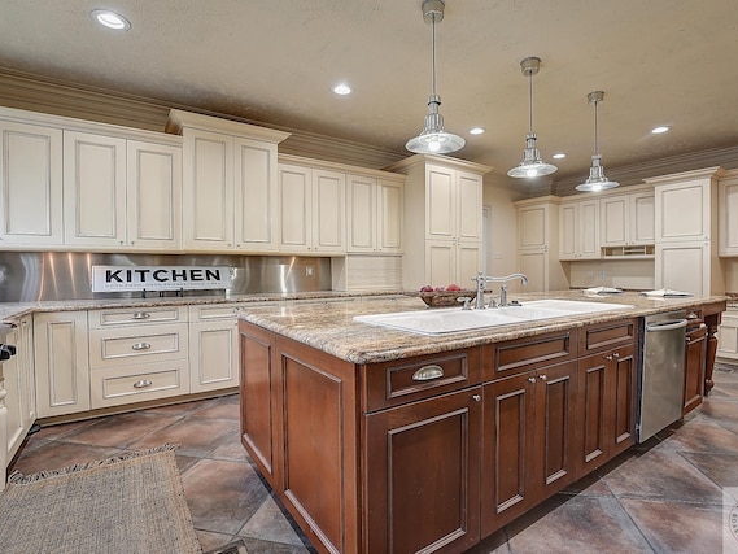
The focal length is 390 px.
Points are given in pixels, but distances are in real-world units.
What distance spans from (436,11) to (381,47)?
1.78 feet

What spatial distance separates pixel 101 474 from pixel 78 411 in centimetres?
102

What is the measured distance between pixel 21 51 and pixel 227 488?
10.6 ft

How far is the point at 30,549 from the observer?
1.58 metres

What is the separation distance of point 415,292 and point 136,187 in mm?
2872

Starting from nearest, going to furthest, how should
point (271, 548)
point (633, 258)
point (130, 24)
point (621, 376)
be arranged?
point (271, 548) < point (621, 376) < point (130, 24) < point (633, 258)

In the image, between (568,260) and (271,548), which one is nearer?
(271,548)

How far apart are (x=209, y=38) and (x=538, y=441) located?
3.05m

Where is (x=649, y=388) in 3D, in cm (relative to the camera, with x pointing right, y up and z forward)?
(163, -65, 220)

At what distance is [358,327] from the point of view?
5.11 ft

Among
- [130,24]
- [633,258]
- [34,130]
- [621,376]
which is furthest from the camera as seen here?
[633,258]

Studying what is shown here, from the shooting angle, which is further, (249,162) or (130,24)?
(249,162)

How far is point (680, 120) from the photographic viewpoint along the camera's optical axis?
3.88m

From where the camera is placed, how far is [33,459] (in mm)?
2348

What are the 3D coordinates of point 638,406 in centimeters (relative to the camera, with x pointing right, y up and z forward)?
(154, -74, 216)

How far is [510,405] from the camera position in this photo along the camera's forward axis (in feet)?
4.89

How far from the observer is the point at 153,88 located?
11.0 ft

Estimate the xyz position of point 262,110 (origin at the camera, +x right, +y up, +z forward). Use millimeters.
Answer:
(-1023, 1606, 3807)

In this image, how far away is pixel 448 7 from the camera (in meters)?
2.26

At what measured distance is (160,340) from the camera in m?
3.15

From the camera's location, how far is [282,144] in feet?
14.4

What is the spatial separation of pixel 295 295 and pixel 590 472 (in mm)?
2849

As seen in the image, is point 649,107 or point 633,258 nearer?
point 649,107
